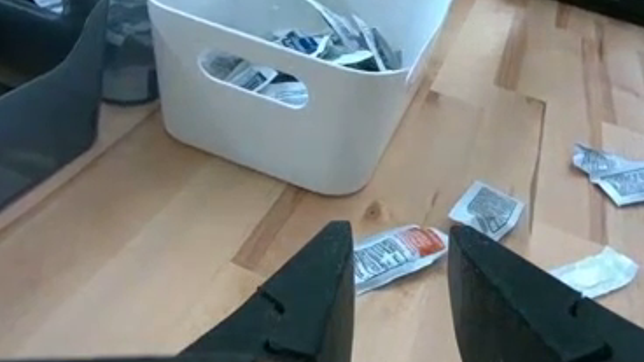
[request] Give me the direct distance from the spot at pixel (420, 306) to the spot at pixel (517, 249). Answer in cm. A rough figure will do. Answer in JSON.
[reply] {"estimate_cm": 7}
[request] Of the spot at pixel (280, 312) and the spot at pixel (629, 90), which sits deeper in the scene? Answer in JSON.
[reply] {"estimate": "spot at pixel (629, 90)"}
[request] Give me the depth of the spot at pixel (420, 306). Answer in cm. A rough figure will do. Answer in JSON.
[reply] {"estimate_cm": 25}
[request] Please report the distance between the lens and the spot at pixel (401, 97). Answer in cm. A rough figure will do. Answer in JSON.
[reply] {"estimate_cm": 28}
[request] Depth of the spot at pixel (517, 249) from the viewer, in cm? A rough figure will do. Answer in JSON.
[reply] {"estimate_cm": 29}
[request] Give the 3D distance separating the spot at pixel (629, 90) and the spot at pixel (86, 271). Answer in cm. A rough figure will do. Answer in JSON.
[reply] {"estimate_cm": 43}
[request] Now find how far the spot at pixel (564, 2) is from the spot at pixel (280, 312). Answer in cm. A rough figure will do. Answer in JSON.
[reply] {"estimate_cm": 63}
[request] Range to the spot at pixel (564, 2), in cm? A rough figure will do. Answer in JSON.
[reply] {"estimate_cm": 60}
